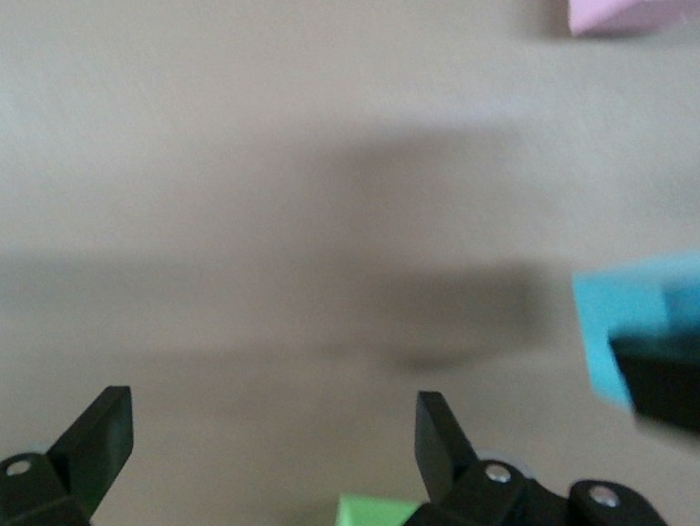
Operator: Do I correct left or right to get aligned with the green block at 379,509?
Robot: right
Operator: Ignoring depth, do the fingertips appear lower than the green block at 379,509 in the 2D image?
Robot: no
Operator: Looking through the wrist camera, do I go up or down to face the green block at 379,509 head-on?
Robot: down
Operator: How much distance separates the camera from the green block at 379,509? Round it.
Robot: 30 cm
